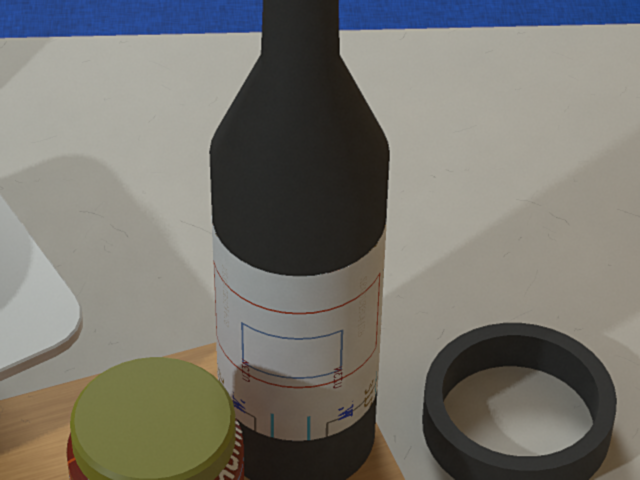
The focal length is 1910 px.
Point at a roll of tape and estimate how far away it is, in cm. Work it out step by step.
Pixel: (523, 353)
Endpoints: (423, 401), (616, 401)
Size in the image = 616 - 423 = 193 px
Actual size ≈ 9.3 cm
Depth = focal length · actual size / size in the image = 1910 · 9.3 / 193 = 92.0 cm
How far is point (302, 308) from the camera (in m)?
0.817
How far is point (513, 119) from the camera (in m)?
1.098
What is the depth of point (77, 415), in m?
0.784
